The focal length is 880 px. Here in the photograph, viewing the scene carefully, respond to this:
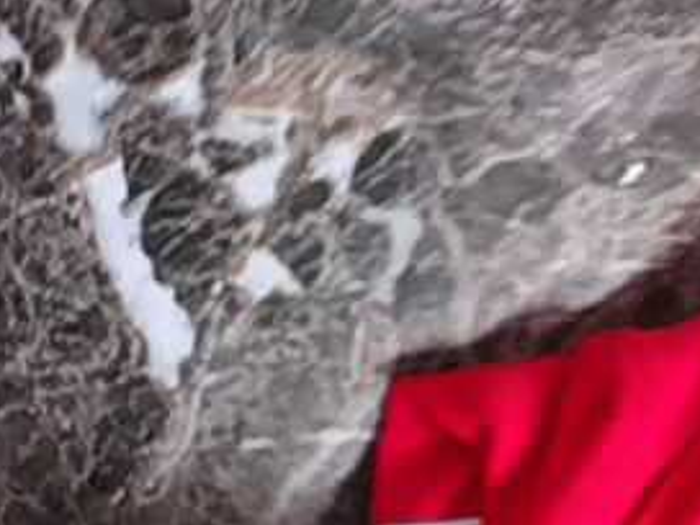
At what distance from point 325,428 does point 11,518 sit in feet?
0.129

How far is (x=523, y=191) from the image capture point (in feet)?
0.368

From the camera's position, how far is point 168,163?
0.321ft

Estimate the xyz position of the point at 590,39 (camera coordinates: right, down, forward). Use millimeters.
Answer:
(32, -30, 114)

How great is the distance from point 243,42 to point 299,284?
29 millimetres

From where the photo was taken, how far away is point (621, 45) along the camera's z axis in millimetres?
115

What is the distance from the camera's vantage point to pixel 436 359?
110mm

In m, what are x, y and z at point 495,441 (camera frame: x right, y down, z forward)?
(0.018, 0.022, 0.107)

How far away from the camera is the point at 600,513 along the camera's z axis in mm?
108

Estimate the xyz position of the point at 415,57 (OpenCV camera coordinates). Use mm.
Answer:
(8, -25, 106)

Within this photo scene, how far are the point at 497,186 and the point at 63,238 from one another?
0.054 meters

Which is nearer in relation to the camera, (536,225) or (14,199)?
(14,199)

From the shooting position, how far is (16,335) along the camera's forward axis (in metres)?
0.094

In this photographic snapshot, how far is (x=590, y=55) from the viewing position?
4.48 inches

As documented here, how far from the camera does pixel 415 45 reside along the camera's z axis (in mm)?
106

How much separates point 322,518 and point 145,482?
23 millimetres

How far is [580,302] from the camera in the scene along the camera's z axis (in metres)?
0.116

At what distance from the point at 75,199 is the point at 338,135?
3.1 centimetres

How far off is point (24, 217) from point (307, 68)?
3.7cm

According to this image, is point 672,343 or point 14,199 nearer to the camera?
point 14,199
